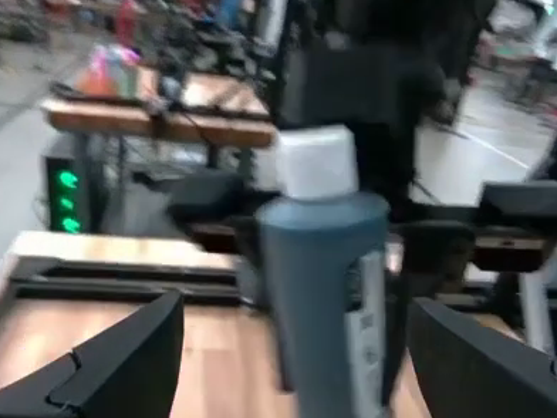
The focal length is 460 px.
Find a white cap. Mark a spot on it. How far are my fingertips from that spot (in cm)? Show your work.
Where the fingertips would meet: at (298, 326), depth ~ 11.0 cm
White cap: at (314, 155), depth ~ 17.1 cm
Forward = object depth - fingertip depth = 17.1 - 11.0 = 6.1 cm
Right of the fingertips ~ 1.2 cm
Down from the fingertips ~ -5.2 cm
Total distance = sqrt(forward**2 + right**2 + down**2) = sqrt(6.1**2 + 1.2**2 + (-5.2)**2) = 8.1 cm
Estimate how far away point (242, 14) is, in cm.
291.0
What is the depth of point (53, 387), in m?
0.065
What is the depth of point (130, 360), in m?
0.074
